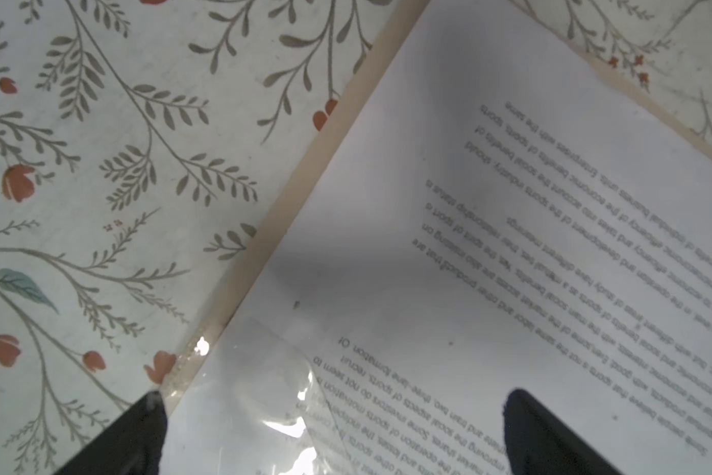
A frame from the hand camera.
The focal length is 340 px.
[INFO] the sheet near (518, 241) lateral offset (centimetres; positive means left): -7.3
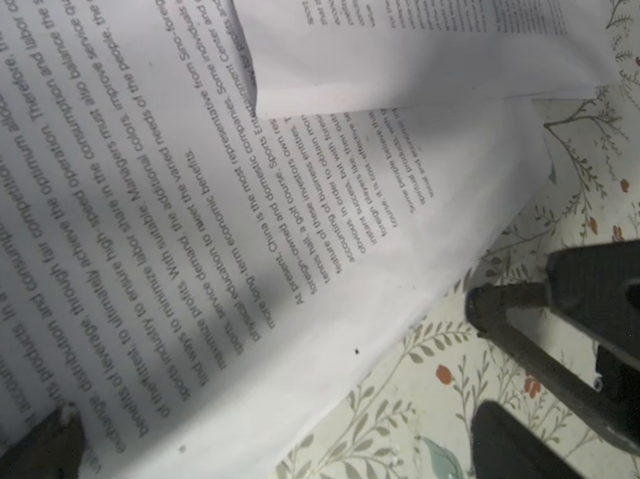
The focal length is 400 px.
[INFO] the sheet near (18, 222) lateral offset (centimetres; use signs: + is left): 6.2
